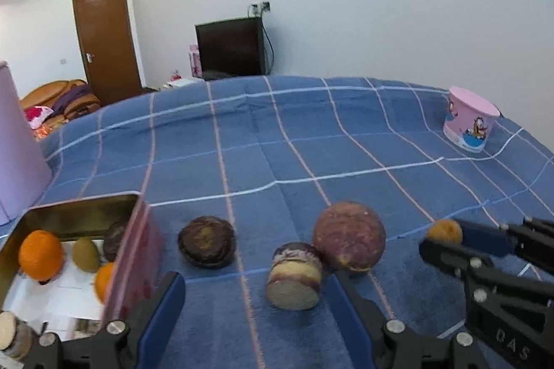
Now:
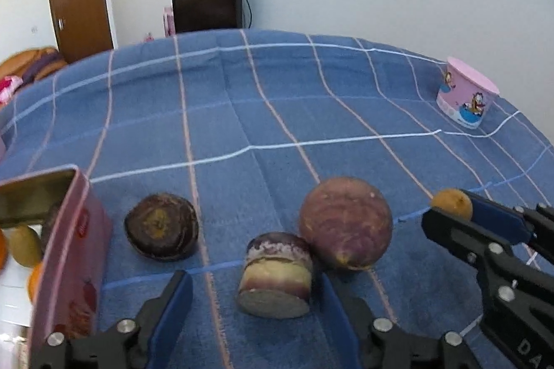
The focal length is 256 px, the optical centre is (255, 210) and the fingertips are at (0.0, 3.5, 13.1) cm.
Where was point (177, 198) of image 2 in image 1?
[220, 220]
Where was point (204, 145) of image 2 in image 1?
[238, 180]
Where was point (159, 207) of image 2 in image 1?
[206, 226]
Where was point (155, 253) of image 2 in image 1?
[202, 260]
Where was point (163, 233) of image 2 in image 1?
[209, 245]
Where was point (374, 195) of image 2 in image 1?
[367, 213]
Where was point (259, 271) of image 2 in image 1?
[281, 269]
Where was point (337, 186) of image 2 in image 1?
[340, 208]
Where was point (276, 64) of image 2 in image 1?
[296, 108]
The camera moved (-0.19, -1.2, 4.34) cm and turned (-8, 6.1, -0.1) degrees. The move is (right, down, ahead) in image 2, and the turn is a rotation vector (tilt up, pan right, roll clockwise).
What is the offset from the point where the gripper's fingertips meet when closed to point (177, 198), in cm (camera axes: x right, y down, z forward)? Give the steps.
Match in image 1: (220, 220)
Lens distortion: too large to triangulate
Depth by eye ~ 13.4 cm
Right of the camera = (x - centre x) * depth / focal length = (177 - 255) * 13.4 / 256 = -4.1 cm
Down from the camera = (y - centre y) * depth / focal length = (198 - 210) * 13.4 / 256 = -0.6 cm
From the fingertips = (right, down, depth) - fingertips = (-4.1, -0.6, 13.4) - (0.0, 3.5, 13.1) = (-4.1, -4.1, 0.3) cm
If I closed now, would that point be between the fingertips? no
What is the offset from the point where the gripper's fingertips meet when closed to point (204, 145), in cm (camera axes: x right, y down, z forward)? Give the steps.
Match in image 1: (238, 180)
Lens distortion: small
With the camera's turn undone = (238, 180) rotated by (8, -6.1, 0.1) degrees = (210, 142)
Disparity in x = 210 - 204 = 6 px, too small to triangulate
Depth by eye ~ 20.6 cm
Right of the camera ~ -4.2 cm
Down from the camera ~ -5.4 cm
From the fingertips = (right, down, depth) - fingertips = (-4.2, -5.4, 20.6) - (0.0, 3.5, 13.1) = (-4.2, -8.9, 7.5) cm
If I closed now, would that point be between the fingertips? no
